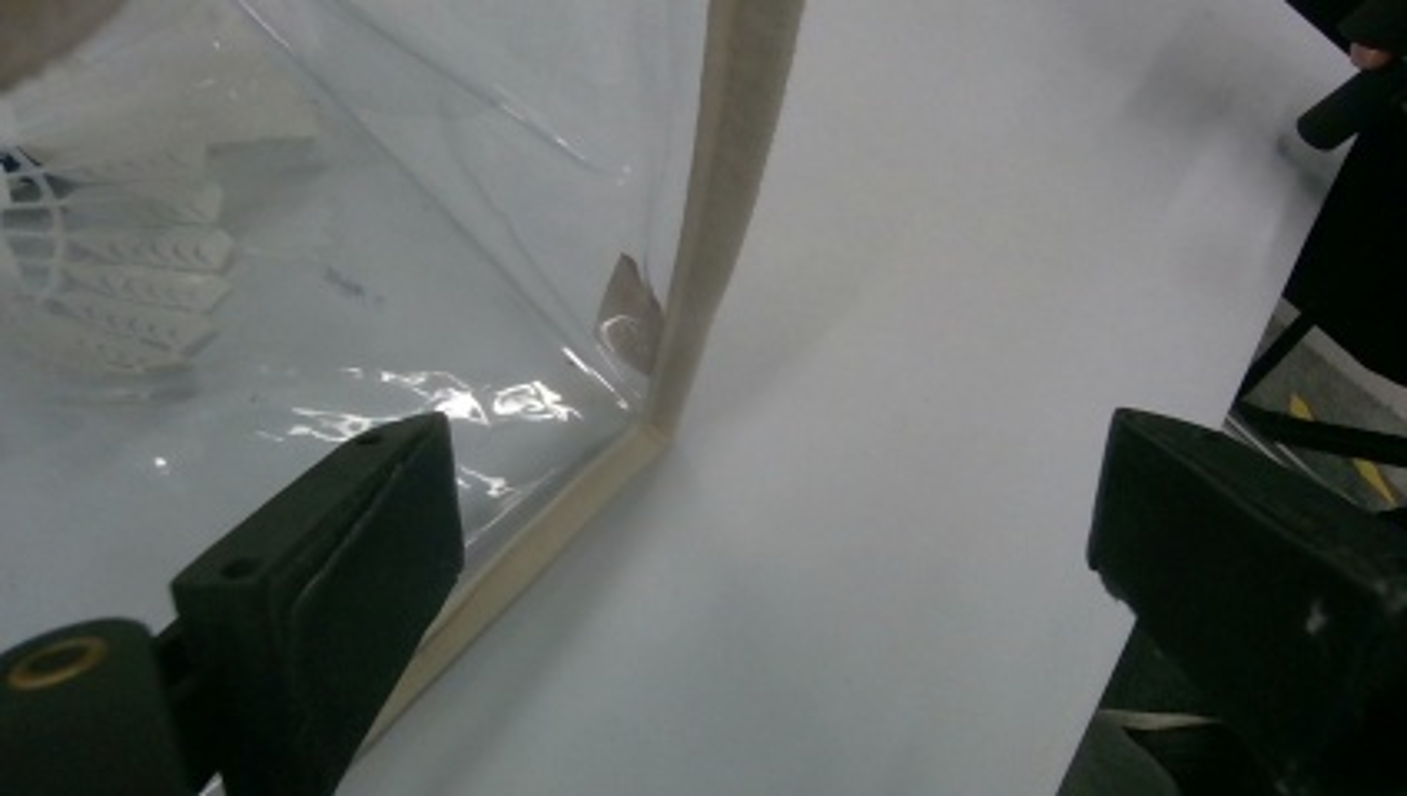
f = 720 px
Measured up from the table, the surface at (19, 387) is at 0 millimeters.
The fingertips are 87 millimeters off the table.
